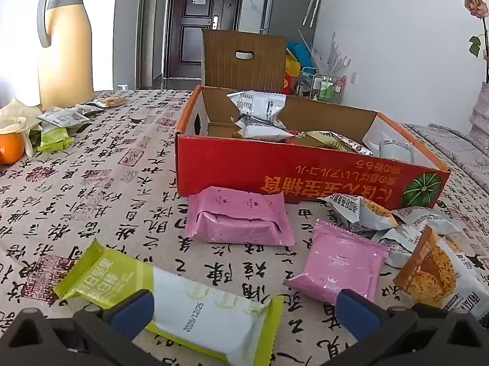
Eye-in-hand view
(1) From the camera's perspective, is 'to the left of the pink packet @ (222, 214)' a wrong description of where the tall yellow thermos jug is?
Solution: no
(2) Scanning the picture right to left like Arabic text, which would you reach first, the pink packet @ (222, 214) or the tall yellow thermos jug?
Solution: the pink packet
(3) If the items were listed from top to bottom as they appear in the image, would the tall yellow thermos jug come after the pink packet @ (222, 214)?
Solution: no
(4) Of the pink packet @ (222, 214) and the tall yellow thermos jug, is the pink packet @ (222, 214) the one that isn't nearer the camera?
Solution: no
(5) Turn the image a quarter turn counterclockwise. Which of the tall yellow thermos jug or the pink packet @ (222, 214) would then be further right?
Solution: the pink packet
